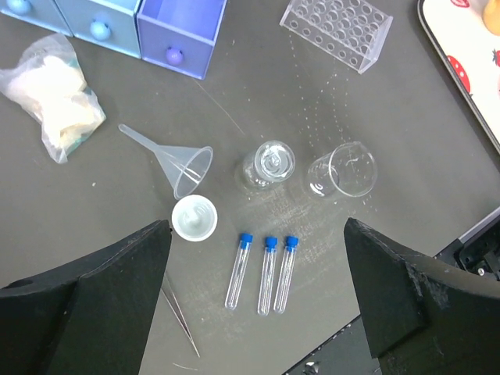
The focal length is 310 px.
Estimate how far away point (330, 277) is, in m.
0.372
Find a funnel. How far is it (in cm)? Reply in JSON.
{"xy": [176, 160], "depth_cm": 29.7}
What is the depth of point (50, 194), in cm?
30.9
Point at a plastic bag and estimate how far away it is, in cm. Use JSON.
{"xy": [51, 101], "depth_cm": 28.3}
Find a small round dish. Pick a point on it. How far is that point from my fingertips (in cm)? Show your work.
Where the fingertips would meet: at (255, 227), depth ≈ 14.9 cm
Small round dish: at (194, 217), depth ≈ 31.0 cm
Forward = object depth - fingertip depth = 31.0 - 14.9 = 16.1 cm
Right of the fingertips ≈ -6.2 cm
Down from the fingertips ≈ 1.1 cm
Distance = √(forward² + right² + down²) = √(16.1² + (-6.2)² + 1.1²) = 17.3 cm
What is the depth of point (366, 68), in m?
0.412
